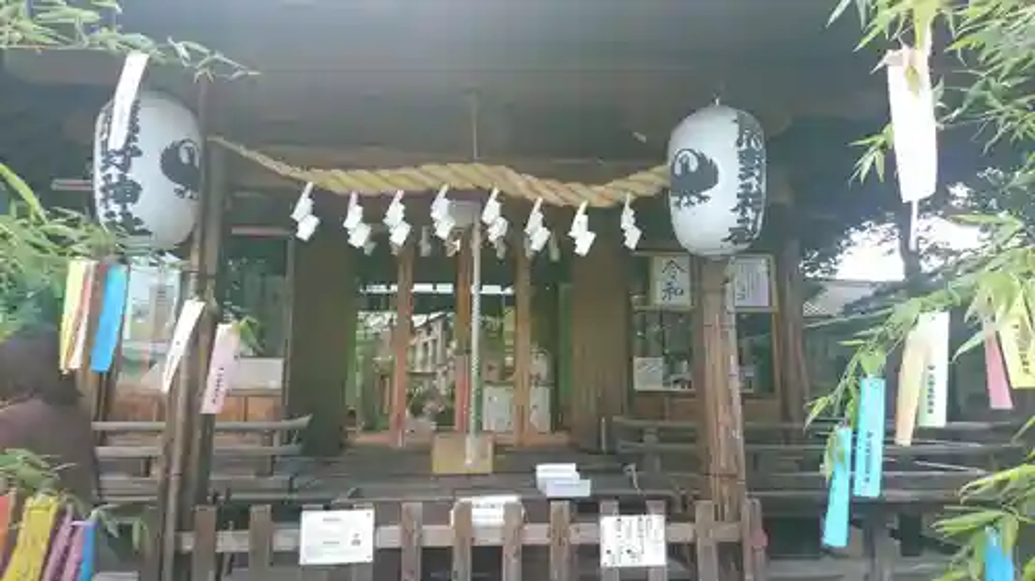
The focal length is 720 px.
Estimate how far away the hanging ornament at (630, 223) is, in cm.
384.1
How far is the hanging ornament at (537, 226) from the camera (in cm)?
405.1
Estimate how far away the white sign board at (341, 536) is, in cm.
325.0
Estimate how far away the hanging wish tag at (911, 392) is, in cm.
224.0
